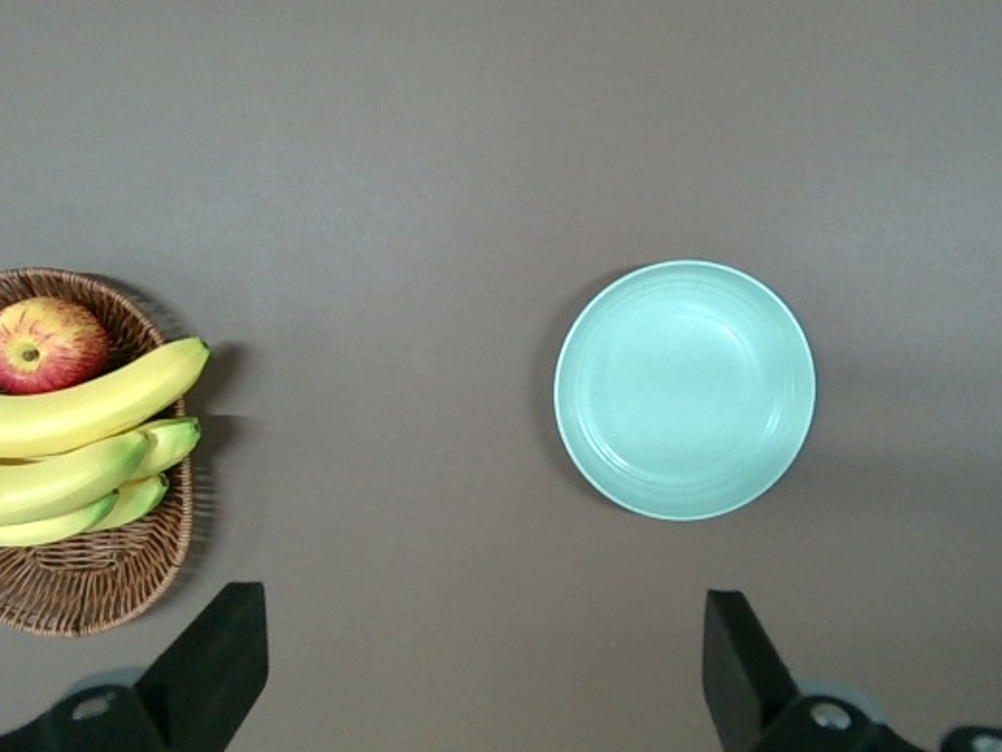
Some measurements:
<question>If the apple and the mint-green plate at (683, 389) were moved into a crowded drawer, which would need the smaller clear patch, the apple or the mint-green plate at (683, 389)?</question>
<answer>the apple</answer>
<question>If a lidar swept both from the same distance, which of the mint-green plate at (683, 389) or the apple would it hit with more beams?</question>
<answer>the mint-green plate</answer>
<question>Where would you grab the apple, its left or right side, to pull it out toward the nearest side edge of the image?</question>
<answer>left</answer>
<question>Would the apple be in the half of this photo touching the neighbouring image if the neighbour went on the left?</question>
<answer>yes</answer>
